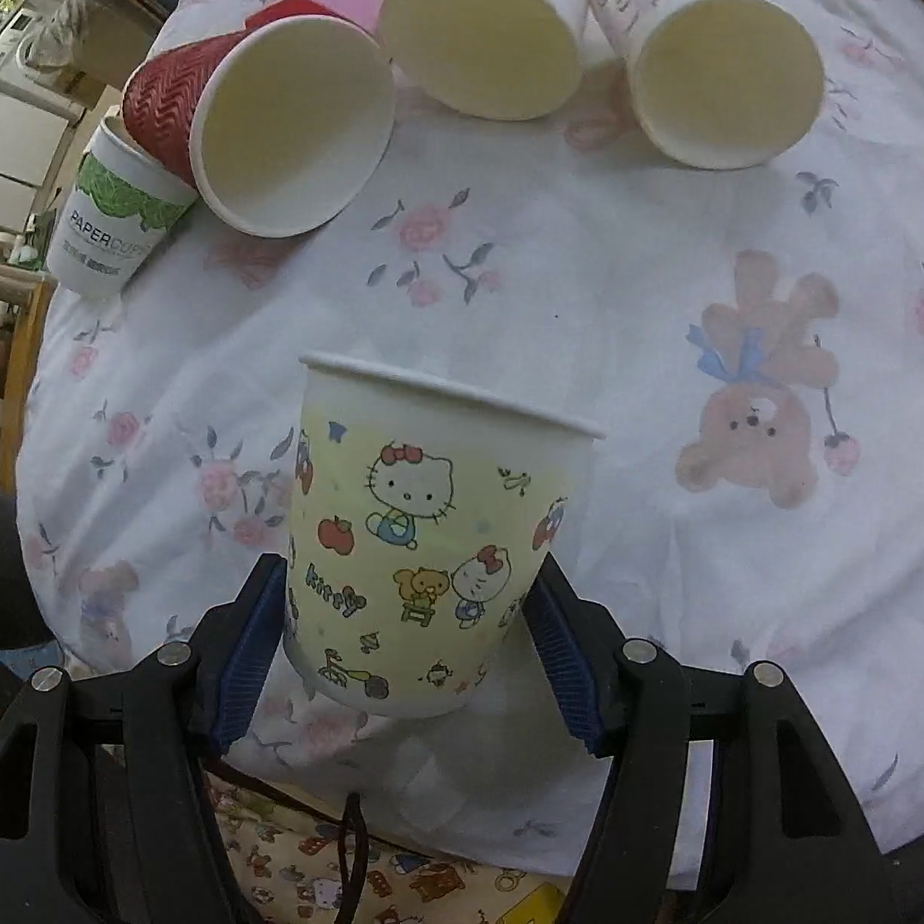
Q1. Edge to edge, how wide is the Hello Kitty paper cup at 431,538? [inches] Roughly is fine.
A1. 2 in

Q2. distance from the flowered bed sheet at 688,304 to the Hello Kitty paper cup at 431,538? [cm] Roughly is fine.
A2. 10 cm

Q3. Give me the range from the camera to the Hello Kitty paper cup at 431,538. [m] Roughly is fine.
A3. 0.08 m

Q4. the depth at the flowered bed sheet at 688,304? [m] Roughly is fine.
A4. 0.11 m

